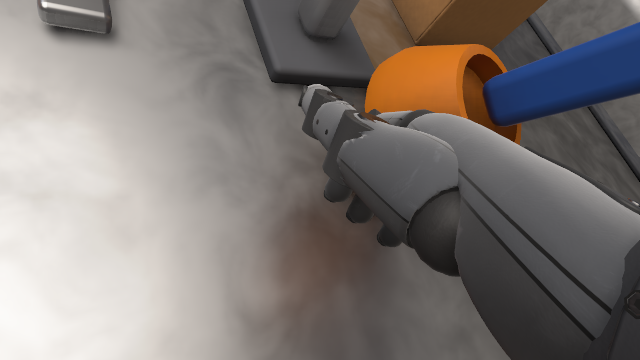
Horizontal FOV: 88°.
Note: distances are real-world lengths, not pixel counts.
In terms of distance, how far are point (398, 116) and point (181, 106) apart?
153 millimetres

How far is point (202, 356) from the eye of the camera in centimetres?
16.8

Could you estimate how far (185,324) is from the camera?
0.560 ft

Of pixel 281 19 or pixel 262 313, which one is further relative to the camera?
pixel 281 19

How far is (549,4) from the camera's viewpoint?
4.808ft

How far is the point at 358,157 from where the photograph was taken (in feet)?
0.346

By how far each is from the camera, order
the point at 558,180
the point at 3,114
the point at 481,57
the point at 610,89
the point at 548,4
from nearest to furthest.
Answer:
1. the point at 558,180
2. the point at 610,89
3. the point at 3,114
4. the point at 481,57
5. the point at 548,4

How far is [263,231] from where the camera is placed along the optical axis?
213 millimetres

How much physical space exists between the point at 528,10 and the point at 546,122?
16.4 cm

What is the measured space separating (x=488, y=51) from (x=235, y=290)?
213 millimetres

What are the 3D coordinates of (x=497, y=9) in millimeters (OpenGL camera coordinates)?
(214, 206, -402)

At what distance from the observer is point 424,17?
15.72 inches

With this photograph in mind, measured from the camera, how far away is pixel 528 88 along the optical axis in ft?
0.573

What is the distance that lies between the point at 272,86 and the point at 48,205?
0.169m

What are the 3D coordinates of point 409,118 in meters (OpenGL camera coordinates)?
(0.036, 0.025, -0.134)

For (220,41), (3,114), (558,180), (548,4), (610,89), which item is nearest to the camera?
(558,180)

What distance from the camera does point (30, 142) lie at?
0.175 meters

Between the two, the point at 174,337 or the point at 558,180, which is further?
the point at 174,337

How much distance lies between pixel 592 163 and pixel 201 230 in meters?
0.575

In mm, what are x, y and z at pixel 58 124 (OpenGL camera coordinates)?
(-146, 31, -186)

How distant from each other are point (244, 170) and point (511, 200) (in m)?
0.183

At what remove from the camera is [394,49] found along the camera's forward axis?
388mm

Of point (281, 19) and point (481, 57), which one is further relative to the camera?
point (281, 19)
